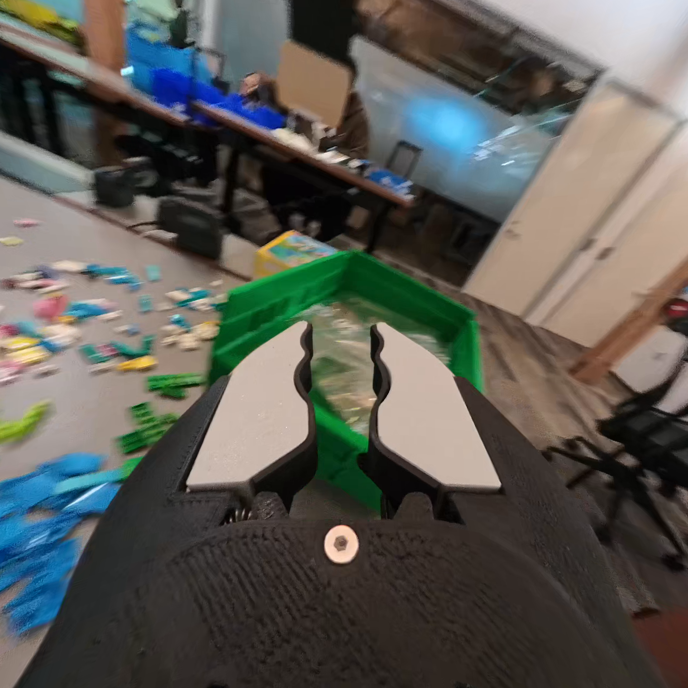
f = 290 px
Operator: dist the surface at (501, 377) to the surface at (334, 26)? Roughly is fine. Answer in a sentence.
Robot: Taking depth into account, the surface at (501, 377) and the surface at (334, 26) are 2.3 m apart.
Operator: Quick one: the surface at (334, 26) nearer the lens than the surface at (518, 483)?
Robot: No
Operator: What's the range from the camera to the surface at (137, 10)? Roughly is fine. Answer in a sentence.
Robot: From the viewpoint of this photo, the surface at (137, 10) is 3.0 m away.
Operator: the surface at (248, 61) or the surface at (501, 377) nearer to camera
Answer in a sentence.
Robot: Comparing the surface at (248, 61) and the surface at (501, 377), the smaller distance from the camera belongs to the surface at (501, 377).
